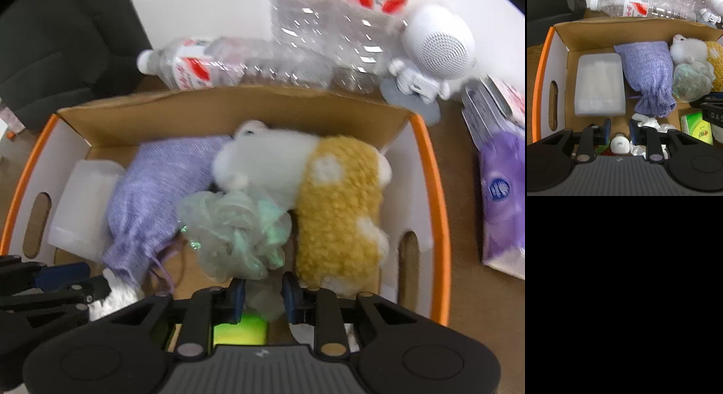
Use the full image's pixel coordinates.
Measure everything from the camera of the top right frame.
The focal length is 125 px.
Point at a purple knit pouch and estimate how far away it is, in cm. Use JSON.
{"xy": [647, 72], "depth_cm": 14.9}
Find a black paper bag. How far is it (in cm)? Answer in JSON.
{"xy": [529, 9], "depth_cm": 13.8}
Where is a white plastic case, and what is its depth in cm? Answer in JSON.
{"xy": [599, 84], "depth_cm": 15.3}
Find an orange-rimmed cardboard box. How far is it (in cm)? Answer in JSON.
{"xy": [542, 79], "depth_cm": 12.6}
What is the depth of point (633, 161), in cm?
5.7
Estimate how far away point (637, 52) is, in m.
0.17
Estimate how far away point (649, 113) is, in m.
0.15
